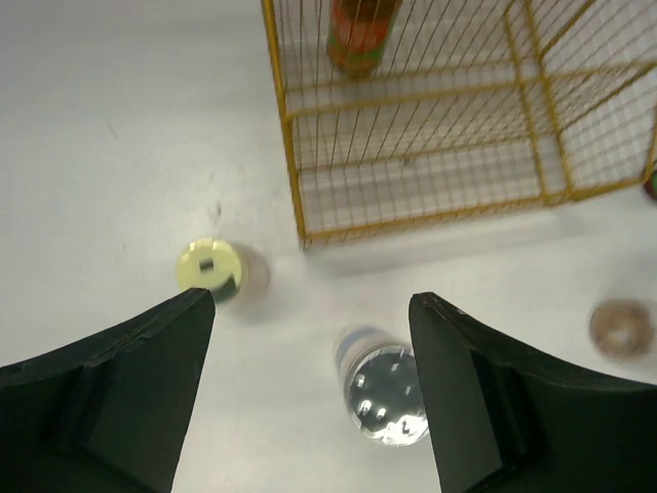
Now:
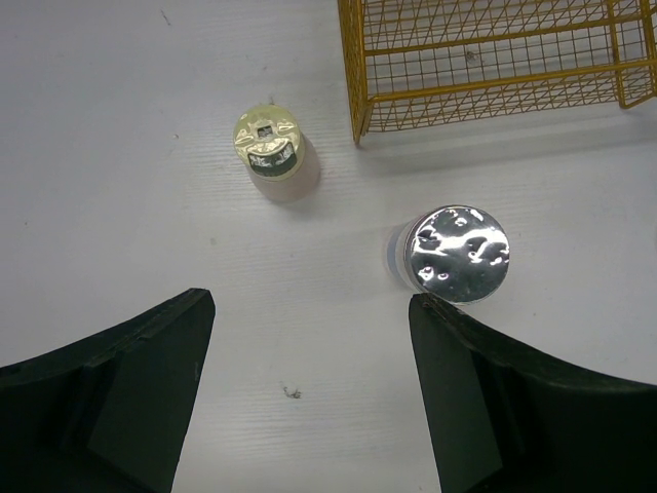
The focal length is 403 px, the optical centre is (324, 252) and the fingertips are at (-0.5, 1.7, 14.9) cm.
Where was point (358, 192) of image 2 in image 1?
[306, 294]
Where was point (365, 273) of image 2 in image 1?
[317, 375]
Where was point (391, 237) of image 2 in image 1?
[340, 338]
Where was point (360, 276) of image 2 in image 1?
[312, 379]
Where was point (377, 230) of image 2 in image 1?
[326, 332]
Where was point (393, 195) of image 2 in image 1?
[340, 296]
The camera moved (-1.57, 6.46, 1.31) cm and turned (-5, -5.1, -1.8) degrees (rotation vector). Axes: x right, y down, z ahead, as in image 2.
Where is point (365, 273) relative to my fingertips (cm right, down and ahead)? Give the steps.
Match in image 1: (317, 375)
Lens distortion: small
Without the rotation = (317, 375) rotated by (5, 5.1, 1.8) degrees = (349, 338)
Parallax in y = 338 − 273 = 65 px
Pixels from centre = 338 − 252 = 86 px
Depth = (focal length × move down − pixels from centre × move ahead) / parallax = (403 × 6.46 − 86 × 1.31) / 65 = (2603.38 − 112.66) / 65 = 2490.72 / 65 = 38.3 cm
Right of the camera = (x − centre x) × depth / focal length = (365 − 324) × 38.3 / 403 = 3.9 cm
Down from the camera = (y − centre y) × depth / focal length = (273 − 252) × 38.3 / 403 = 2.0 cm
Offset = (right, down, depth) − fingertips = (3.9, 2.0, 38.3) − (-0.5, 1.7, 14.9) = (4.4, 0.3, 23.4) cm
Would closing now pinch that exact spot? no
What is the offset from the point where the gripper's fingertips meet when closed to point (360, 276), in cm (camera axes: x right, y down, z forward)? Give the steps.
Match in image 1: (312, 379)
Lens distortion: small
Without the rotation = (312, 379) rotated by (5, 5.1, 1.8) degrees = (344, 341)
Parallax in y = 341 − 276 = 65 px
Pixels from centre = 341 − 252 = 89 px
Depth = (focal length × move down − pixels from centre × move ahead) / parallax = (403 × 6.46 − 89 × 1.31) / 65 = (2603.38 − 116.59) / 65 = 2486.79 / 65 = 38.3 cm
Right of the camera = (x − centre x) × depth / focal length = (360 − 324) × 38.3 / 403 = 3.4 cm
Down from the camera = (y − centre y) × depth / focal length = (276 − 252) × 38.3 / 403 = 2.3 cm
Offset = (right, down, depth) − fingertips = (3.4, 2.3, 38.3) − (-0.5, 1.7, 14.9) = (3.9, 0.6, 23.4) cm
Would closing now pinch that exact spot? no
